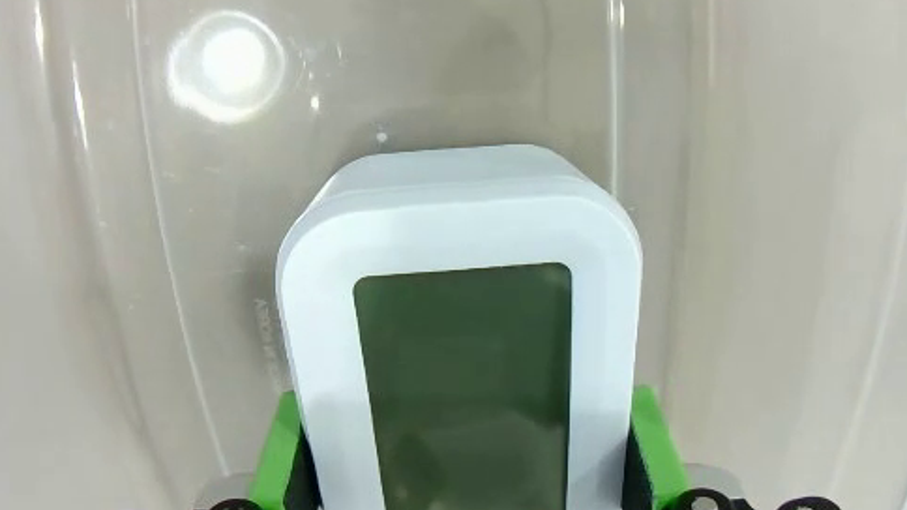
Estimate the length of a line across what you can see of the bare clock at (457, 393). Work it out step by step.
True span ≈ 6.0 cm
Opposite edges: (297, 394), (629, 392)
Span in the image = √((629 − 297)² + (394 − 392)²) = 332 px
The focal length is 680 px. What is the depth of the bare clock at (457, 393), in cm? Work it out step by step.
Depth = focal length × true span ÷ span in the image = 680 × 6.0 ÷ 332 = 12.3 cm
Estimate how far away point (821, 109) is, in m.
0.167
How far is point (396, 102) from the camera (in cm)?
15.8
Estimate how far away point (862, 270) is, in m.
0.187
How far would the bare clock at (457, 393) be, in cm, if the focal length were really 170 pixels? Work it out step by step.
Depth = focal length × true span ÷ span in the image = 170 × 6.0 ÷ 332 = 3.1 cm
